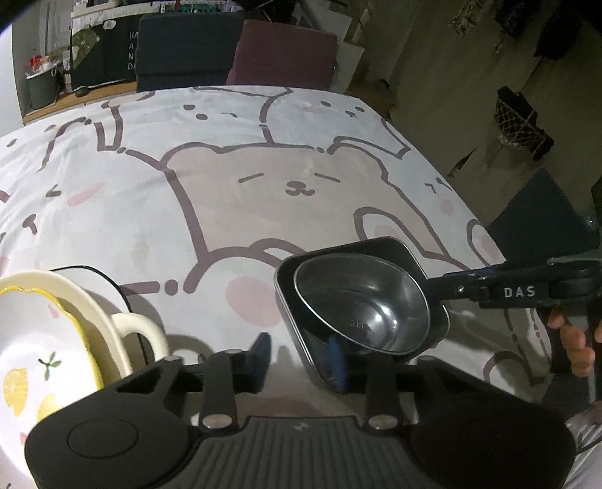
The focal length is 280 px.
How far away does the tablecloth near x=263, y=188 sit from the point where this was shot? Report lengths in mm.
309mm
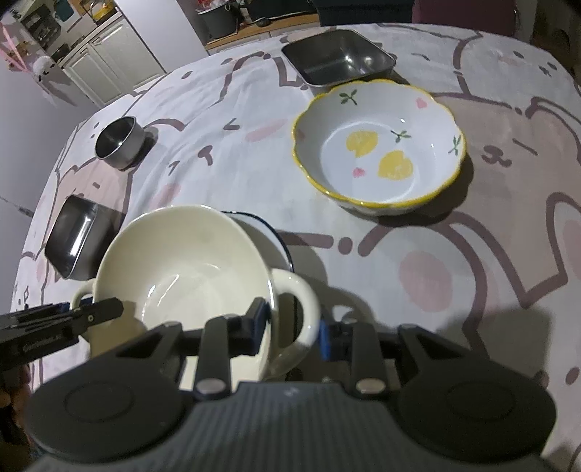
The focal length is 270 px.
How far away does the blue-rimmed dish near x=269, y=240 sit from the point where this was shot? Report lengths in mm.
174mm
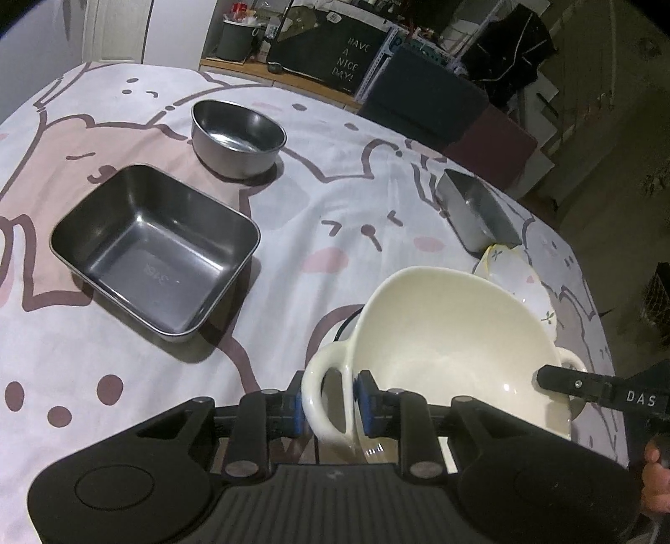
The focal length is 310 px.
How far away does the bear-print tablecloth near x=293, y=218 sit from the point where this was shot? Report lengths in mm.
293mm
